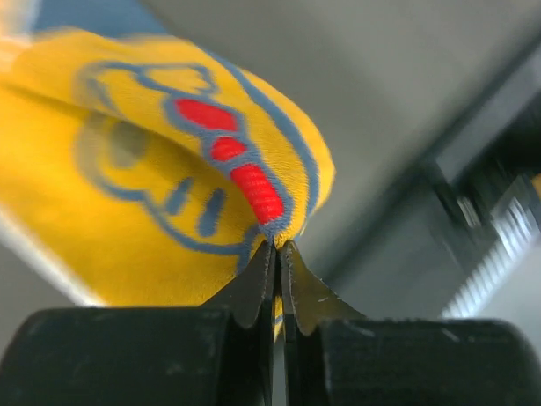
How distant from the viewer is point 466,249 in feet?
1.158

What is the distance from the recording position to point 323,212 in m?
0.311

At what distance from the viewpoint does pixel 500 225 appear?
362 mm

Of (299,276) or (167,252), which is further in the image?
(167,252)

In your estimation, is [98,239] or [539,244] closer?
[98,239]

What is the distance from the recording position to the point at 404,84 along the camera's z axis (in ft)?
1.091

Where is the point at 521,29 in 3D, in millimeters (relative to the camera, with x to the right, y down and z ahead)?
(277, -191, 371)

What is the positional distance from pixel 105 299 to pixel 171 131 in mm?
130

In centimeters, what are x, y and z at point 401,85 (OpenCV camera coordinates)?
(12.8, -11.4, 33.2)

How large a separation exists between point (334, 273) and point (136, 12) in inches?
10.65

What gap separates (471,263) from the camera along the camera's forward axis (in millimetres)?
355

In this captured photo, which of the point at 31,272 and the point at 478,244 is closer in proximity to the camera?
the point at 31,272

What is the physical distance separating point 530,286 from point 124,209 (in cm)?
44.3

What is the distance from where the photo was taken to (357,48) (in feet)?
1.043

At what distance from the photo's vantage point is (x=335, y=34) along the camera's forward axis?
31.1 centimetres

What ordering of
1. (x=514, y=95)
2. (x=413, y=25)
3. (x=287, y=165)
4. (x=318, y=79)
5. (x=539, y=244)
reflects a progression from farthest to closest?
1. (x=539, y=244)
2. (x=514, y=95)
3. (x=413, y=25)
4. (x=318, y=79)
5. (x=287, y=165)

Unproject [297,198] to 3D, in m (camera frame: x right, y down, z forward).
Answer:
(0.011, -0.002, 0.143)

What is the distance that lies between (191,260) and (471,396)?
0.740 ft

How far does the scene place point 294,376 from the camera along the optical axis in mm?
58

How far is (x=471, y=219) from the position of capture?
351 millimetres

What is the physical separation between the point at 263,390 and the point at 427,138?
333 millimetres

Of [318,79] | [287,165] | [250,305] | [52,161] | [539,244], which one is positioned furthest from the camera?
[539,244]

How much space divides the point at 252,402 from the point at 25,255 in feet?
0.817
